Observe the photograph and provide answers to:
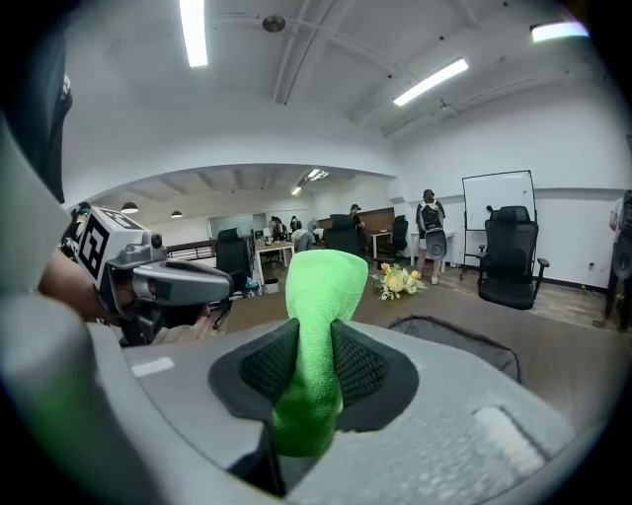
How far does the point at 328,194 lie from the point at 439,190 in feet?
12.709

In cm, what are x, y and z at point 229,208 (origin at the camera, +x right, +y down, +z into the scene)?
(-295.7, -130.6, 454.2)

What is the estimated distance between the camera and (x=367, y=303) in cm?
50.2

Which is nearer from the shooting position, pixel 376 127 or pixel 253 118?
pixel 253 118

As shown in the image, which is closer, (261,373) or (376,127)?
(261,373)

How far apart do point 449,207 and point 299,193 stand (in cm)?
465.4

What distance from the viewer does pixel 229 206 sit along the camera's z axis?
4.531 meters

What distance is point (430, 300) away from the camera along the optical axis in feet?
1.435

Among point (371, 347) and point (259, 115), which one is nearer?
point (371, 347)

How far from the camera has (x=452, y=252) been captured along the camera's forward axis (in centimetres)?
236.8

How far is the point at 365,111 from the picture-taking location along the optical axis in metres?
2.215

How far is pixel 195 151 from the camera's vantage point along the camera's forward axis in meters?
1.581

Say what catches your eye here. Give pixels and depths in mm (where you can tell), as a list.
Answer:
- backpack (455, 341)
- green cloth (317, 324): 94 mm

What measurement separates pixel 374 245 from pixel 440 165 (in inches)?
91.45

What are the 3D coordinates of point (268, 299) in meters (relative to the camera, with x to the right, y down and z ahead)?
(-0.208, 0.222, 0.598)

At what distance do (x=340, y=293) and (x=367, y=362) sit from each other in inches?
2.00

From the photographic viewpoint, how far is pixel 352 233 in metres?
1.577

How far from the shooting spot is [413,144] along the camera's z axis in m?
2.609
